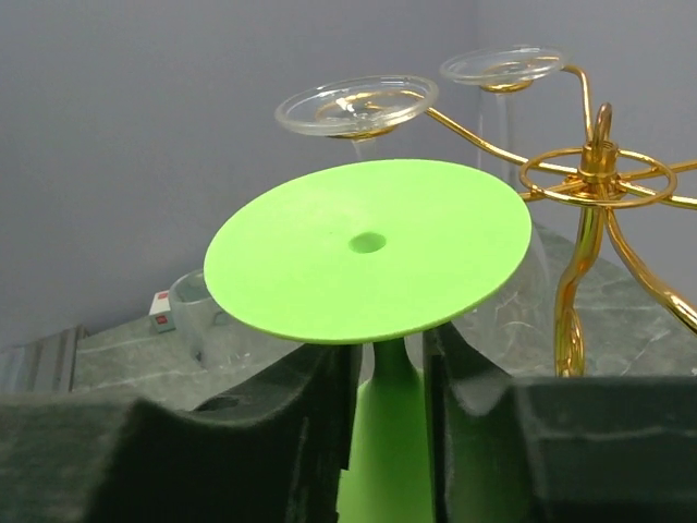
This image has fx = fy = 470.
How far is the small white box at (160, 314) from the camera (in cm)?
68.7
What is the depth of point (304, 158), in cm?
73.3
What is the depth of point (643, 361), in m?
0.52
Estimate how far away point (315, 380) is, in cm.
8.8
